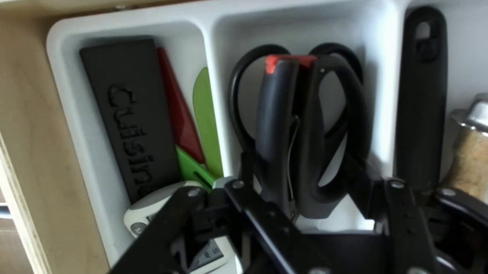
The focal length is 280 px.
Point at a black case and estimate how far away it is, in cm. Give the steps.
Pixel: (129, 114)
Endpoints: (115, 43), (164, 186)
Apparent span = √((164 - 115)² + (186 - 43)²) = 151 px
Real span ≈ 10.4 cm
Distance from the camera = focal length × real span / apparent span = 280 × 10.4 / 151 = 19.3 cm
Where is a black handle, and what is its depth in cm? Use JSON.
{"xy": [421, 99], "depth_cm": 16.5}
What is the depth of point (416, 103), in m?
0.167
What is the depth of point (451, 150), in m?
0.179
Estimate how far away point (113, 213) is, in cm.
20.2
